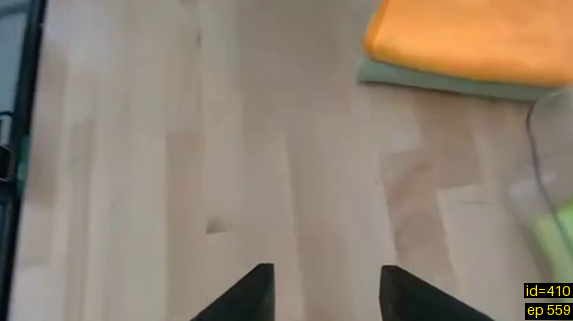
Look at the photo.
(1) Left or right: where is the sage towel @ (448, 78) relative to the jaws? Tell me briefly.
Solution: Going by the photo, right.
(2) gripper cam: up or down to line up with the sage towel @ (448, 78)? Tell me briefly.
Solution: Up, as the camera sees it.
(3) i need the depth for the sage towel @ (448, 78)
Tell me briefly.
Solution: 419 millimetres or so.
